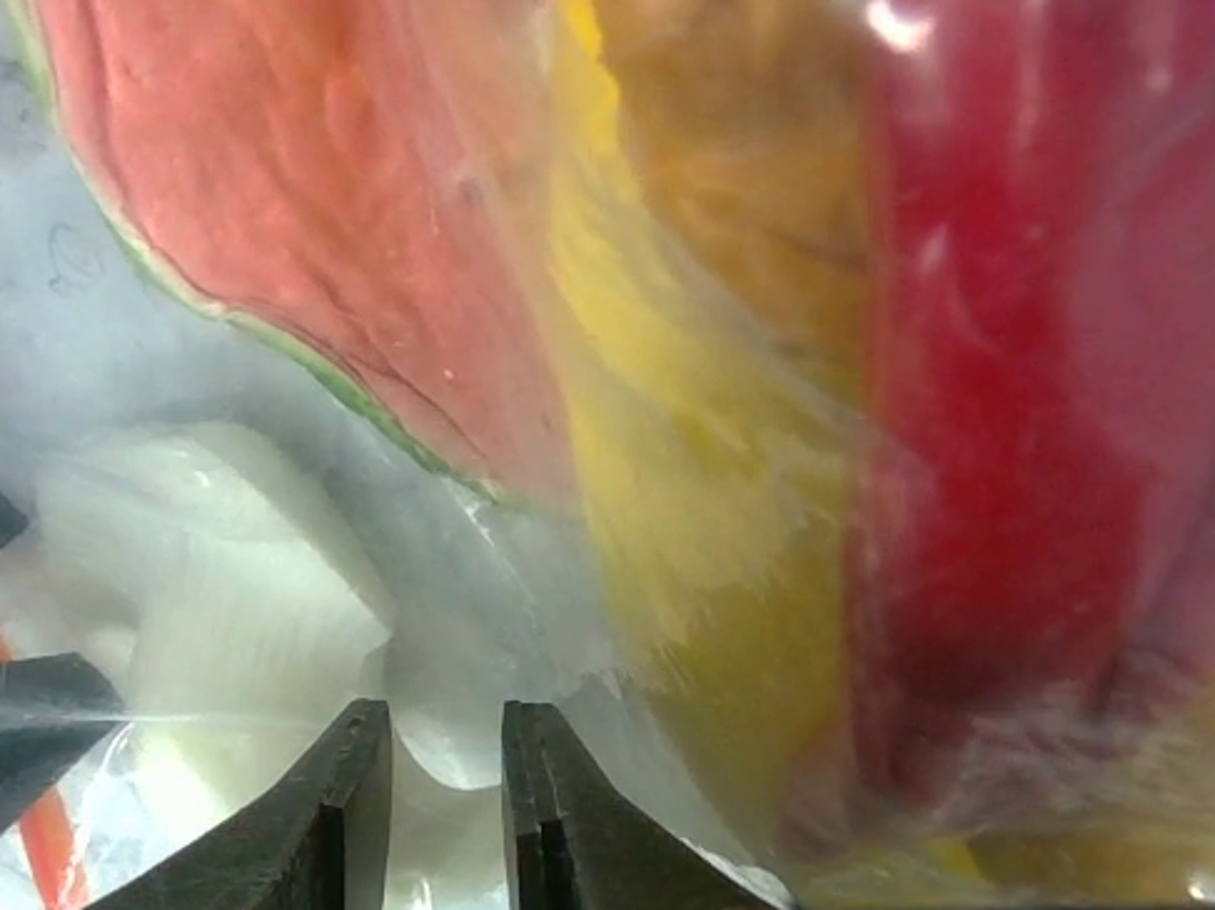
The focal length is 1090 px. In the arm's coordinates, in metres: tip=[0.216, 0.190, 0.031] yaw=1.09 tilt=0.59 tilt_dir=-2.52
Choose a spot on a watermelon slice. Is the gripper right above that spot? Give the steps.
Watermelon slice: at (260, 118)
Going straight down, the gripper lands at: (529, 631)
Gap right in the picture: about -0.040 m
Gap up in the picture: about 0.070 m
Picture right, in the arm's axes = (cos(yaw), sin(yaw)) = (cos(1.09), sin(1.09)) = (0.462, 0.887)
Picture up, in the arm's axes = (-sin(yaw), cos(yaw)) = (-0.887, 0.462)
Move = gap right * picture right + gap up * picture up = -0.040 * (0.462, 0.887) + 0.070 * (-0.887, 0.462) = (-0.081, -0.003) m
Target = tip + move = (0.216, 0.190) + (-0.081, -0.003) = (0.135, 0.187) m
Distance to move = sqrt((-0.081)^2 + (-0.003)^2) = 0.081 m
Lined up (within 0.02 m)? 0.081 >= 0.02, so no
